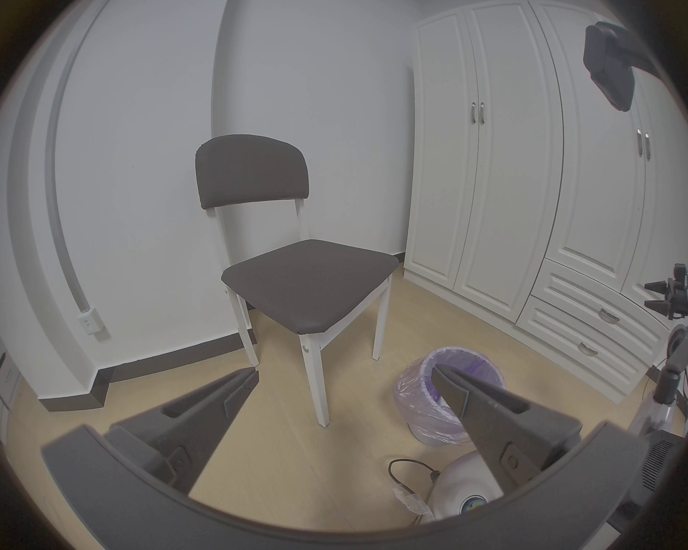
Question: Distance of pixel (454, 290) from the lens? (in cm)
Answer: Looks like 102 cm.

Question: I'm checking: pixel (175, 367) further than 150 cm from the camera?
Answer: No.

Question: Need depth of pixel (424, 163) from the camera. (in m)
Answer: Maybe 0.96 m.

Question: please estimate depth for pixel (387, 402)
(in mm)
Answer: I'd estimate 554 mm.

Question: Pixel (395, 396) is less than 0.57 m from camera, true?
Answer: Yes.

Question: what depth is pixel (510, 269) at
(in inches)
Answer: Depth: 28 in.

